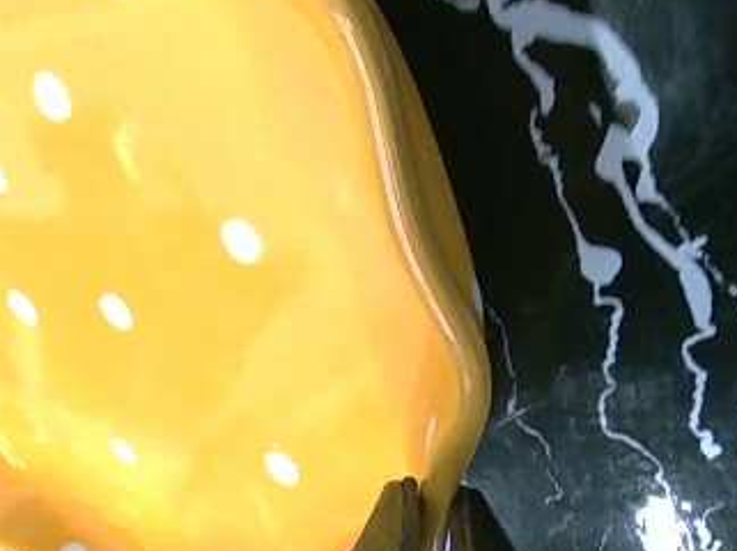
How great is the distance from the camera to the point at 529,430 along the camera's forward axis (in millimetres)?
166

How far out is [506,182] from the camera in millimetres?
145

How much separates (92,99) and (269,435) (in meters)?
0.07

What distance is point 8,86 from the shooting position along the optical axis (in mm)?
173

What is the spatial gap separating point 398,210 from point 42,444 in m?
0.14

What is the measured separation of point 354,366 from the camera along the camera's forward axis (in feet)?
0.52

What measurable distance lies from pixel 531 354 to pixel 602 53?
0.05m

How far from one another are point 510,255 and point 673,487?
5.3 centimetres

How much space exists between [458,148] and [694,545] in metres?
0.09

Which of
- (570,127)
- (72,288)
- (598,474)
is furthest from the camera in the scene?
(72,288)

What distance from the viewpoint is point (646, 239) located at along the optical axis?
0.14 m

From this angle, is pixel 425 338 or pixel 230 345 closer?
pixel 425 338

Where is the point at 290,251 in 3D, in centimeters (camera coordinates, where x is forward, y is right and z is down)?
(15.6, -1.3, -0.4)

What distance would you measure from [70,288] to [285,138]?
70 mm

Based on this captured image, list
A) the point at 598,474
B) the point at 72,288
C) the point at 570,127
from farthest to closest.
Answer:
the point at 72,288, the point at 598,474, the point at 570,127

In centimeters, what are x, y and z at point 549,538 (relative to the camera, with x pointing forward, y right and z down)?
(17.7, 3.7, 5.4)

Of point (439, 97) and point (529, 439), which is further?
point (529, 439)

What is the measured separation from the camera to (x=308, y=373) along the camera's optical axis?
166 millimetres

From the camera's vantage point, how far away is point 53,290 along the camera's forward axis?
0.635 ft

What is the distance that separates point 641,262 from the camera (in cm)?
14.0

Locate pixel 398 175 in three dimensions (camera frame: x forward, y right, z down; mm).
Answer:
(129, 4, -14)

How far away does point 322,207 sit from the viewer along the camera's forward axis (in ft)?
0.48

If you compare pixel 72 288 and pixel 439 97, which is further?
pixel 72 288
